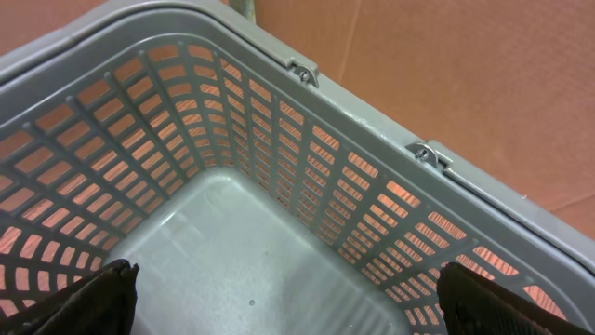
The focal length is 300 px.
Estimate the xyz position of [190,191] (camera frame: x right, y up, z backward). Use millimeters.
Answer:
(-149, -35, -428)

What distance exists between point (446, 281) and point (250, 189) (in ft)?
1.186

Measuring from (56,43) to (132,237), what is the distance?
10.18 inches

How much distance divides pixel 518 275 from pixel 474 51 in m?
0.229

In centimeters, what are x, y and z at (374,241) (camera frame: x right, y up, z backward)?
(7.9, -7.5, -30.1)

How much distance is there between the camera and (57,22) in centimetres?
33.7

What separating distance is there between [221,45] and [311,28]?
10.01 inches

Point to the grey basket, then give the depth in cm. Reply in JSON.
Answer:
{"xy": [307, 150], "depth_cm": 27.7}

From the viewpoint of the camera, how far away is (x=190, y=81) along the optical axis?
30.9 centimetres

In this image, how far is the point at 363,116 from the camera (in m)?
0.207

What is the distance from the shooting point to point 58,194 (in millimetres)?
273

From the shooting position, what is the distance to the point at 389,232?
270mm

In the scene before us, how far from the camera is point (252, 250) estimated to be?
39.9 cm

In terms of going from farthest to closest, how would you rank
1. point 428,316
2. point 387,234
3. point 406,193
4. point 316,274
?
point 316,274 > point 428,316 > point 387,234 > point 406,193

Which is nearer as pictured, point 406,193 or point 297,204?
point 406,193

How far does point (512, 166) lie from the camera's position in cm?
36.6

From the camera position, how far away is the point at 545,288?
0.186 metres

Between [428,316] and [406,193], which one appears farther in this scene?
[428,316]
